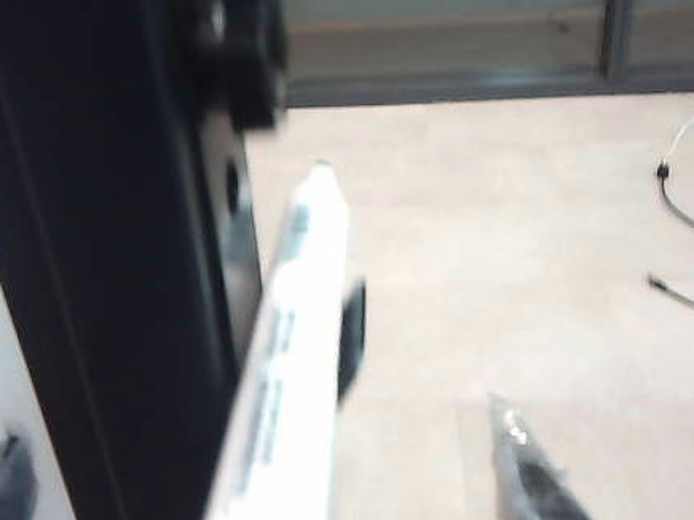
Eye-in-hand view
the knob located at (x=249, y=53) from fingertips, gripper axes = left by 0 inches / up by 2 inches / forward by 1 inch
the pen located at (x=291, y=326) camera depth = 4 inches
